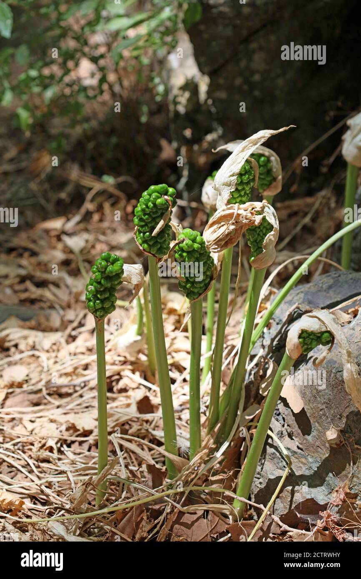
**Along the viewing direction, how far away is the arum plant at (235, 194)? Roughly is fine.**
about 60 centimeters

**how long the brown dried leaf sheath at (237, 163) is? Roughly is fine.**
about 8 centimeters

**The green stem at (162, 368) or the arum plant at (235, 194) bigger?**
the arum plant

